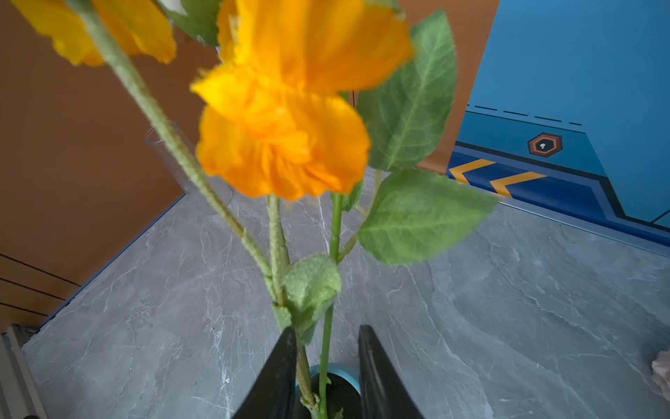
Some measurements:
Q1. By what amount is the spot at <125, 304> deeper than the spot at <548, 17>, in inches? Answer in a sentence.
A1. The difference in camera distance, the spot at <125, 304> minus the spot at <548, 17>, is 6.7 in.

Q2. By what amount is the spot at <182, 225> deeper than the spot at <507, 320>, in inches? Answer in a sentence.
A2. The difference in camera distance, the spot at <182, 225> minus the spot at <507, 320>, is 8.5 in.

Q3. By what amount is the spot at <87, 214> deeper than the spot at <125, 315>, in inches? Answer in a sentence.
A3. The difference in camera distance, the spot at <87, 214> minus the spot at <125, 315>, is 2.7 in.

